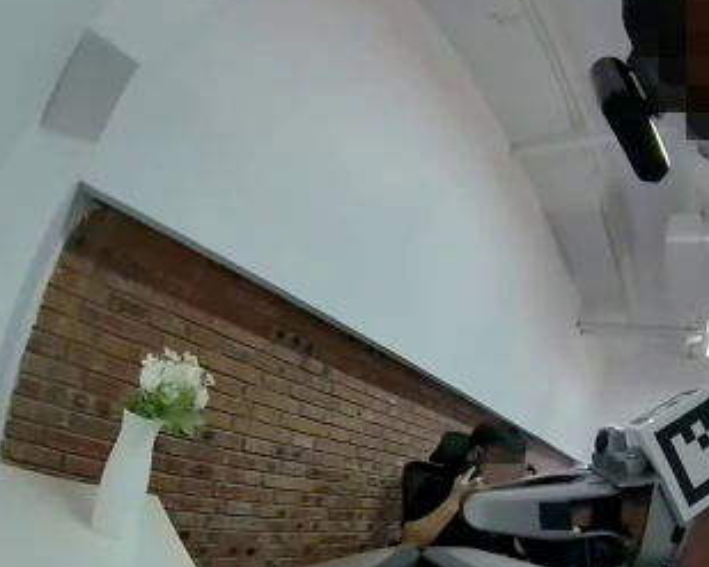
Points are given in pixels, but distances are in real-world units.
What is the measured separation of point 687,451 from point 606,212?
2661mm

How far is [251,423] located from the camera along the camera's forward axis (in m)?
1.09

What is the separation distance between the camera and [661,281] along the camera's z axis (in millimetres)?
2482

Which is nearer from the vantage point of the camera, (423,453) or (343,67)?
(343,67)

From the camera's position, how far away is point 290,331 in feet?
4.02

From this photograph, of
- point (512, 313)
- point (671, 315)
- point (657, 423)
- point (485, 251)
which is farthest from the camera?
point (671, 315)

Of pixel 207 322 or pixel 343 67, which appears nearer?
pixel 207 322

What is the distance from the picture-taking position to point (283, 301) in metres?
1.22

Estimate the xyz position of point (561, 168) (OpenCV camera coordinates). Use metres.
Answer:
(1.274, -0.807, 2.036)

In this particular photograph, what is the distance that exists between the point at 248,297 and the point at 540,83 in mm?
1787

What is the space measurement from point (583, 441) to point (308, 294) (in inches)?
153.98

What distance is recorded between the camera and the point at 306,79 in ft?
3.81

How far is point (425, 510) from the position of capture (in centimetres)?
110.4

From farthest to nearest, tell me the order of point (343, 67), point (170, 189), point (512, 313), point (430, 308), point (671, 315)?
point (671, 315), point (512, 313), point (430, 308), point (343, 67), point (170, 189)

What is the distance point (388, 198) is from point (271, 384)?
2.672ft

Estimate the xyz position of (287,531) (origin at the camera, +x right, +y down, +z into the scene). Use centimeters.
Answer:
(-29.6, 92.5, 111.3)

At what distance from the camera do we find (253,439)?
1089mm

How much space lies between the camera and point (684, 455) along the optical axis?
0.12 metres

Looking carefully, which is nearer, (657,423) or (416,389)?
(657,423)

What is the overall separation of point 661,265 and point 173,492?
11.871 feet

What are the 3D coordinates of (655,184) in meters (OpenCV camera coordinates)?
(1.964, -0.816, 1.894)

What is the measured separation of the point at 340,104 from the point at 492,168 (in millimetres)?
1031

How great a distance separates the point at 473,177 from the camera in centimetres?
177.3
